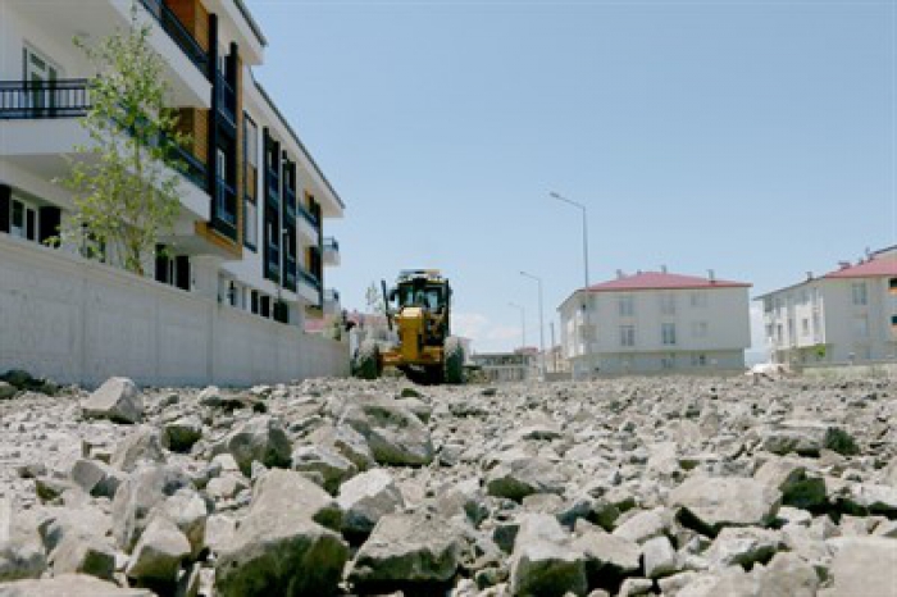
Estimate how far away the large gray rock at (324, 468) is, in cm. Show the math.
Opposite edges: (297, 447), (347, 479)
True size ≈ 30.8 cm
Size in pixels = √((347 − 297)² + (479 − 447)²) = 59 px
Focal length ≈ 830 px
Depth = focal length × true size ÷ size in pixels = 830 × 30.8 ÷ 59 = 433.3 cm
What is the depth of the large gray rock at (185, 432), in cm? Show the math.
Opposite edges: (163, 434), (202, 434)
True size ≈ 26.8 cm
Size in pixels = 202 − 163 = 39 px
Depth = focal length × true size ÷ size in pixels = 830 × 26.8 ÷ 39 = 570.4 cm
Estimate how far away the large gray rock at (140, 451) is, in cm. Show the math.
Opposite edges: (110, 457), (164, 457)
True size ≈ 31.8 cm
Size in pixels = 164 − 110 = 54 px
Depth = focal length × true size ÷ size in pixels = 830 × 31.8 ÷ 54 = 488.8 cm
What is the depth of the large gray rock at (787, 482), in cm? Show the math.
Opposite edges: (760, 466), (826, 502)
True size ≈ 37.0 cm
Size in pixels = √((826 − 760)² + (502 − 466)²) = 75 px
Depth = focal length × true size ÷ size in pixels = 830 × 37.0 ÷ 75 = 409.5 cm
